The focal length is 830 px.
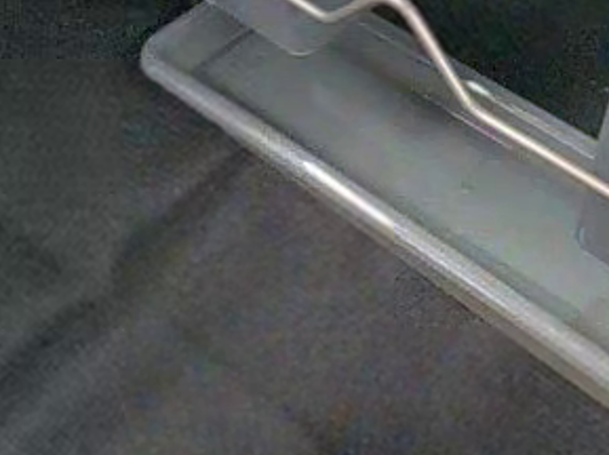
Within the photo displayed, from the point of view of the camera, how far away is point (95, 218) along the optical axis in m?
0.279

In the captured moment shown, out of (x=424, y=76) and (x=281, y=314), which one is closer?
(x=281, y=314)

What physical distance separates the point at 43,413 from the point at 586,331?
15.8 centimetres

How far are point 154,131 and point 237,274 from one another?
0.065m

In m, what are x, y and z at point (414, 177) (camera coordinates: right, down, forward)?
(0.035, -0.015, 0.261)

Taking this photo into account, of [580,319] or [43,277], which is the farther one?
[43,277]

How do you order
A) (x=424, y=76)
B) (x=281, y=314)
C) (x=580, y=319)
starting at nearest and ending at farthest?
1. (x=580, y=319)
2. (x=281, y=314)
3. (x=424, y=76)

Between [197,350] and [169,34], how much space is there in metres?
0.116

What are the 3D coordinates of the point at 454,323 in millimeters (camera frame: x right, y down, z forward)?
(45, 29, 246)

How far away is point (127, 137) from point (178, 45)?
0.037m

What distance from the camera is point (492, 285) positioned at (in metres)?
0.233

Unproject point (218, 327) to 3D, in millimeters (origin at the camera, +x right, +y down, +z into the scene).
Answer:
(-26, 31, 253)

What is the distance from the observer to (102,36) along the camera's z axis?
0.319 m

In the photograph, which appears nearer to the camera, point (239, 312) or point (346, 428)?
point (346, 428)

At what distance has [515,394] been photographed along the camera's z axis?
23.0cm

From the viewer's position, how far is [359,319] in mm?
249

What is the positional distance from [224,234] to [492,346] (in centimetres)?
9.2

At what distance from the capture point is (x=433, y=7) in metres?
0.324

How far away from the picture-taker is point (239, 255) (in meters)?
0.265

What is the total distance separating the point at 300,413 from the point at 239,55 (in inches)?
5.03

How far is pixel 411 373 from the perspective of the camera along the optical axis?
238mm

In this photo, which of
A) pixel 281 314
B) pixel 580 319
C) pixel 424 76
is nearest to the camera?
pixel 580 319

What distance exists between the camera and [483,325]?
24.4 centimetres
